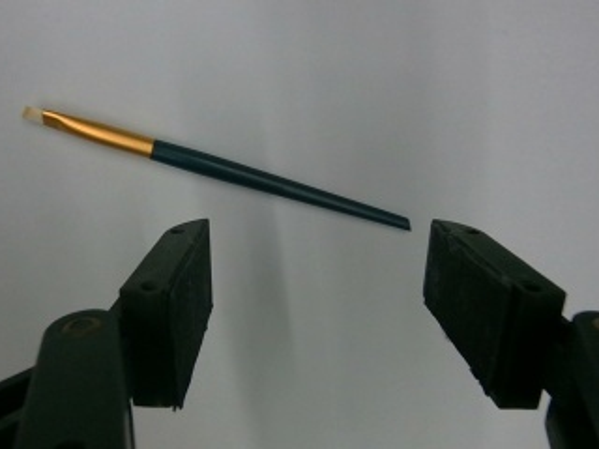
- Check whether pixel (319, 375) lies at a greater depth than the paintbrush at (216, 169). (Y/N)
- Y
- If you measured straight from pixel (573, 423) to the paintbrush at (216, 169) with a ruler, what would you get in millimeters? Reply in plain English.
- Somewhere around 121 mm.
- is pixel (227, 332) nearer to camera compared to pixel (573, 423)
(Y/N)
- N
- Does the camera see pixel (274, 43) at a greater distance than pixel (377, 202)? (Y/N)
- N
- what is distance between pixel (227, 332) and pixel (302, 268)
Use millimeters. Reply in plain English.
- The distance is about 40 mm.
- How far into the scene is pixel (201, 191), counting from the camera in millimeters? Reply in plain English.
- Approximately 149 mm.
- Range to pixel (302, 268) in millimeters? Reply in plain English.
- Close to 165 mm.
